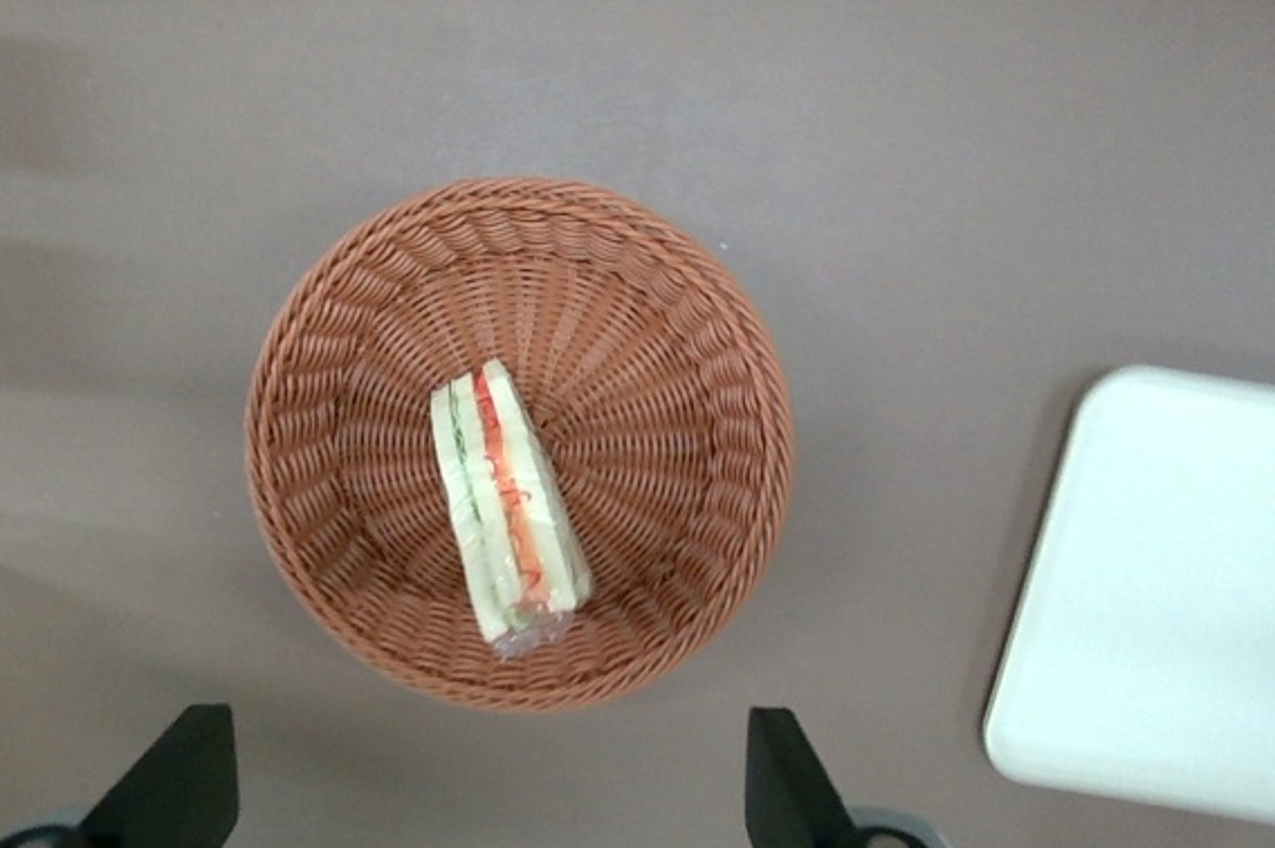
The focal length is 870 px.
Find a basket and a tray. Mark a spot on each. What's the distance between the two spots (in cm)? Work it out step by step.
Basket: at (690, 339), depth ≈ 48.8 cm
Tray: at (1152, 588), depth ≈ 53.0 cm
Offset in the image plane ≈ 32.5 cm
Depth offset = 53.0 − 48.8 = 4.2 cm
Total distance = √(offset in the image plane² + depth offset²) = √(32.5² + 4.2²) = 32.8 cm
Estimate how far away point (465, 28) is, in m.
0.474
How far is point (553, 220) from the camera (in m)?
0.451
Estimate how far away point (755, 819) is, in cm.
14.1
